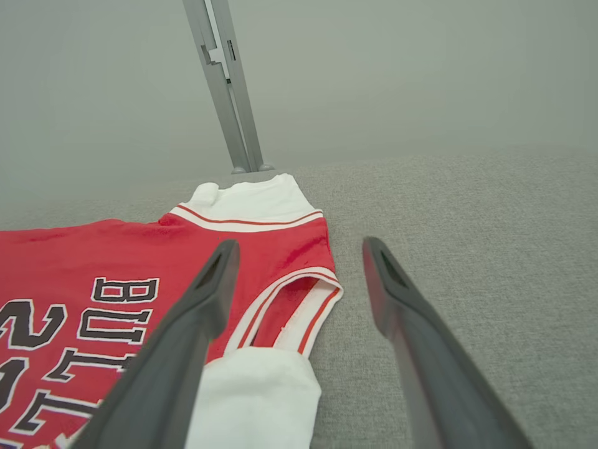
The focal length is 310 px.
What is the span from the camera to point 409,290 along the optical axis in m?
0.087

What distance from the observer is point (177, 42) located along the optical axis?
1.926 feet

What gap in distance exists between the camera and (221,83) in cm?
63.1

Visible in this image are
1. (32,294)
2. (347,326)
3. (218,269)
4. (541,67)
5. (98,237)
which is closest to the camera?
(218,269)

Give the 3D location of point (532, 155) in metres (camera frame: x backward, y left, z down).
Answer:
(-0.370, -0.280, -0.082)

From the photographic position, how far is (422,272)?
234mm

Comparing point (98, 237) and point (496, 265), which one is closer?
point (496, 265)

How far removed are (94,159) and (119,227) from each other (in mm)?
560

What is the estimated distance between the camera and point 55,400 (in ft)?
0.608

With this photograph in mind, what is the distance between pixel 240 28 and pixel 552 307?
62.3 centimetres

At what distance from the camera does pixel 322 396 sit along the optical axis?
0.175 m

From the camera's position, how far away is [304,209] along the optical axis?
31.5 centimetres

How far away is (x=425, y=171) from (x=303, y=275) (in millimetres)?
220

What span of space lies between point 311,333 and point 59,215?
38.9 centimetres

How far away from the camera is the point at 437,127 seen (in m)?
0.661

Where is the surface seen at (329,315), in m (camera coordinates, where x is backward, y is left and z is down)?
(-0.215, -0.021, 0.063)

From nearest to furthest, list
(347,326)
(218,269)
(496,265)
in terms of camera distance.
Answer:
(218,269), (347,326), (496,265)

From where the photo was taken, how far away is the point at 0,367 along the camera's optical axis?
0.682ft

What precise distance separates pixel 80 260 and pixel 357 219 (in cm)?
27.4

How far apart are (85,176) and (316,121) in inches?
24.36

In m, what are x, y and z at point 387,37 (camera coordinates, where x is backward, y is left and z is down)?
(-0.565, -0.163, -0.344)

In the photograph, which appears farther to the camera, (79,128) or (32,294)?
(79,128)

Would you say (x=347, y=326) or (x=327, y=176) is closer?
(x=347, y=326)
